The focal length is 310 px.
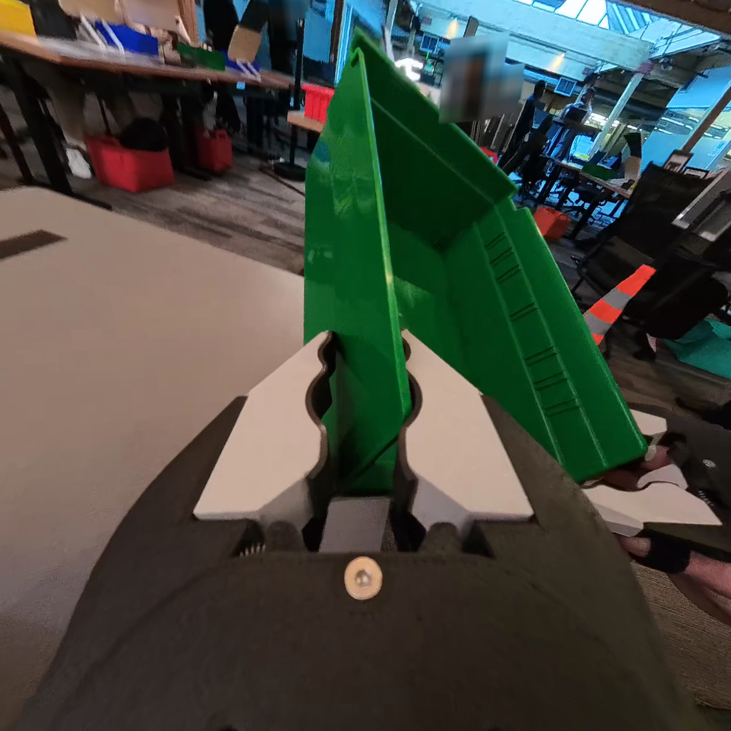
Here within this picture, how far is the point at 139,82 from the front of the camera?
1850 millimetres

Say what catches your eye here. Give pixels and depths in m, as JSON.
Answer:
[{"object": "white table", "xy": [118, 316], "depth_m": 0.379}, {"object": "big empty green bin", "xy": [434, 277], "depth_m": 0.320}, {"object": "orange cone", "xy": [613, 305], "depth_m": 1.224}]

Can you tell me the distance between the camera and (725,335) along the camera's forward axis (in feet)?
7.57

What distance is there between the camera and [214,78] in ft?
7.08

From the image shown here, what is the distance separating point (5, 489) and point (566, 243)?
17.143ft

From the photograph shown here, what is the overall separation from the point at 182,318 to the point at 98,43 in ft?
8.67

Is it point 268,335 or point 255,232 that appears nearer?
point 268,335

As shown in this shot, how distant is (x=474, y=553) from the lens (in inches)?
2.48

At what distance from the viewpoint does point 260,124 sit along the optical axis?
3.47 meters

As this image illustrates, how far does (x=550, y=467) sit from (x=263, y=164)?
167.81 inches

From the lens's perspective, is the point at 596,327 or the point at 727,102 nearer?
the point at 596,327

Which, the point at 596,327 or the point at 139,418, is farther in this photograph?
the point at 596,327

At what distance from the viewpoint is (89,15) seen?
67.01 inches

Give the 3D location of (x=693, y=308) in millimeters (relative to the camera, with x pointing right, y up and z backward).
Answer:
(1957, 341, -1828)

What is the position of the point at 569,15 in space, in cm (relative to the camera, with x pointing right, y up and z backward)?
(327.6, 561.5, -491.9)

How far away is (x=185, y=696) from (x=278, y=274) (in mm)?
552

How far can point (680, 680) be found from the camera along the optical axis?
2.724 feet

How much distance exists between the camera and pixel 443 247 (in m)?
0.35
